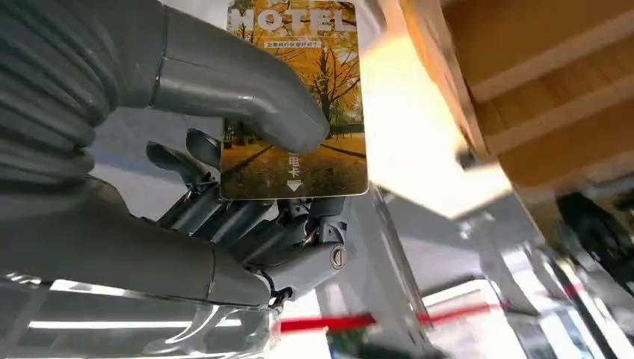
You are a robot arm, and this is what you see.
camera to pixel (612, 241) distance pls
A: 1.06 meters B: 1.61 meters
B
